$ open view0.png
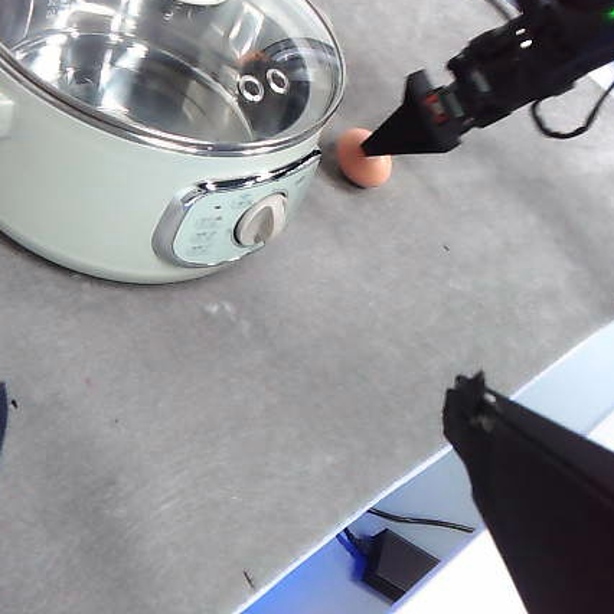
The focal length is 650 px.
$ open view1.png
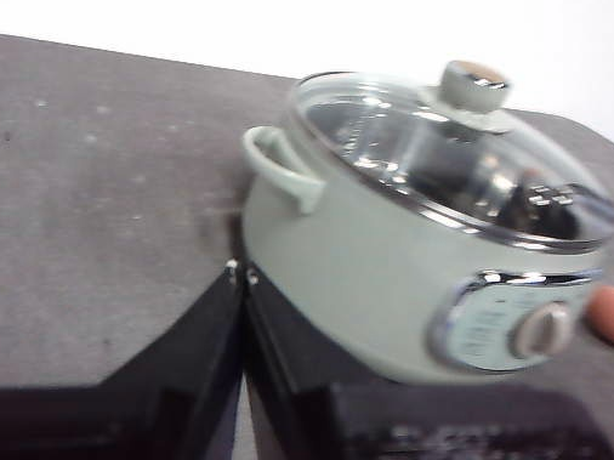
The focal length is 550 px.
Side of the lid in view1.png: right.
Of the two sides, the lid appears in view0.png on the left.
